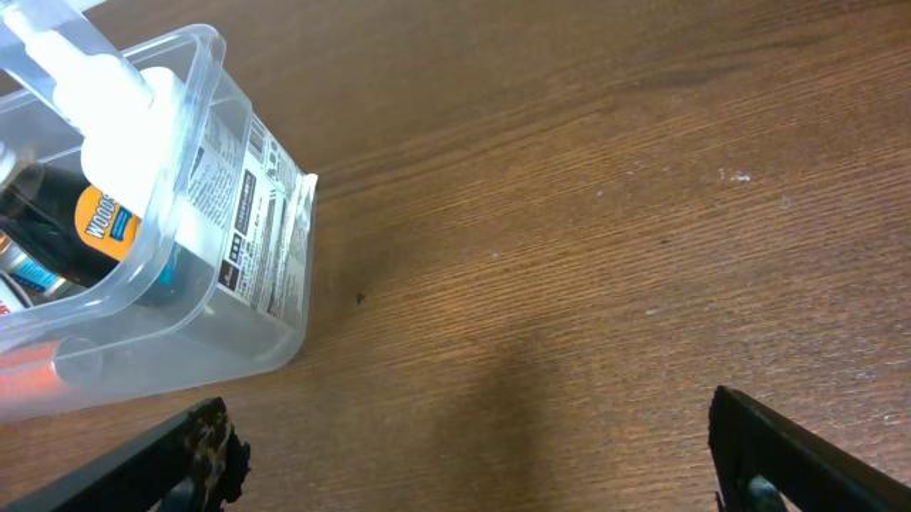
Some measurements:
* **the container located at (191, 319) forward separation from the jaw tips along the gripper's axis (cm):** 6.4
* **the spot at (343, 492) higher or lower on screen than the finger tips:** lower
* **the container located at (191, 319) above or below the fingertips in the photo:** above
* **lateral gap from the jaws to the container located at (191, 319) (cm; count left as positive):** 9.1
